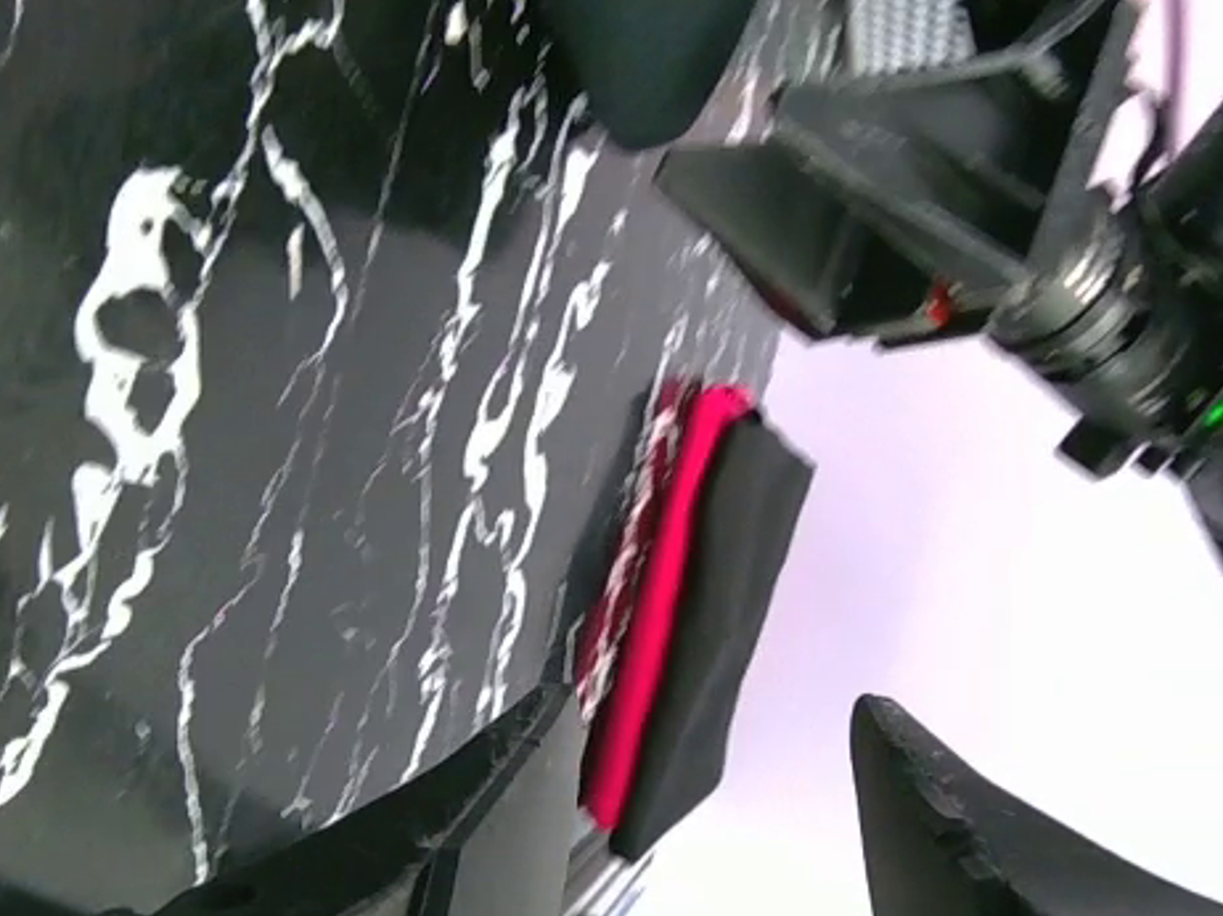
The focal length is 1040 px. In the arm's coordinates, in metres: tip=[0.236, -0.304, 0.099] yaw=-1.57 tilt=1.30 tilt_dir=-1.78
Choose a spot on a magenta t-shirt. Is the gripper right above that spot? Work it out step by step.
Magenta t-shirt: pixel (641, 626)
Going straight down, the gripper lands at: (154, 567)
Offset right in the picture ≈ 0.151 m
Offset up in the picture ≈ -0.299 m
Picture right, in the arm's axes = (cos(yaw), sin(yaw)) = (cos(-1.57), sin(-1.57)) = (0.001, -1.000)
Picture up, in the arm's axes = (-sin(yaw), cos(yaw)) = (1.000, 0.001)
Move = offset right × picture right + offset up × picture up = 0.151 × (0.001, -1.000) + (-0.299) × (1.000, 0.001) = (-0.299, -0.151) m
Goal = tip + move = (0.236, -0.304) + (-0.299, -0.151) = (-0.063, -0.455) m
Length of the move = √((-0.299)² + (-0.151)²) = 0.335 m
Lined up (within 0.02 m)? 0.335 ≥ 0.02, so no
